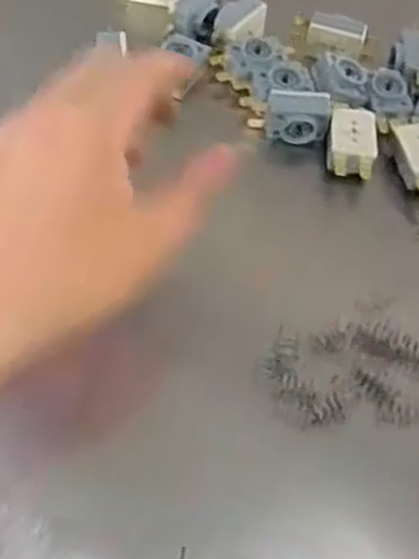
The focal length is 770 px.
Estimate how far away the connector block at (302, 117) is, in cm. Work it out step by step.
Edge pixels: (265, 117), (330, 117)
Actual size ≈ 4.0 cm
Size in pixels = 330 − 265 = 65 px
Distance = focal length × actual size ÷ size in pixels = 770 × 4.0 ÷ 65 = 47.4 cm
